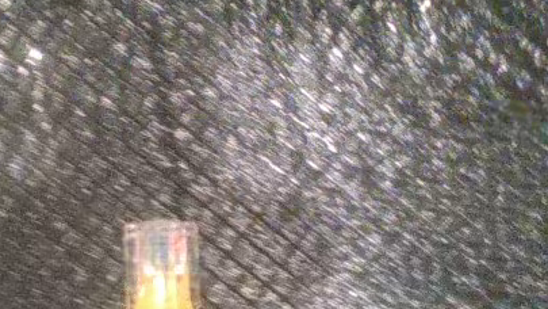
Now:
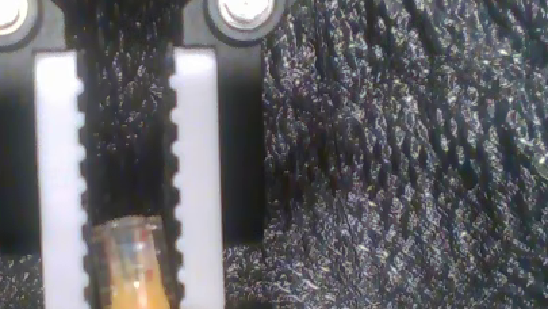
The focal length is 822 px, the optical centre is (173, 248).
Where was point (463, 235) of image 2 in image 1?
[427, 9]
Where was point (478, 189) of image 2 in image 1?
out of view
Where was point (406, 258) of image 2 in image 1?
[355, 38]
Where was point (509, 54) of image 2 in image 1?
out of view
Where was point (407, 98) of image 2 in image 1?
out of view
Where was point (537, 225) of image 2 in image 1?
out of view
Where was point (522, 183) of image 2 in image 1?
out of view
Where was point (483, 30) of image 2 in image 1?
out of view
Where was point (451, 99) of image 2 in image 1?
out of view
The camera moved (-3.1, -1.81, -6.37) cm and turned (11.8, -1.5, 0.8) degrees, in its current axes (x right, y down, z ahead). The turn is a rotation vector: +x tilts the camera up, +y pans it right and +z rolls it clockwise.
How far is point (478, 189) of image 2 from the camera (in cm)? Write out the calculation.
Same point in image 1: out of view, so can't triangulate
Depth ≈ 36.6 cm
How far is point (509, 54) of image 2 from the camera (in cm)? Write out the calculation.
Same point in image 1: out of view, so can't triangulate
Depth ≈ 36.9 cm
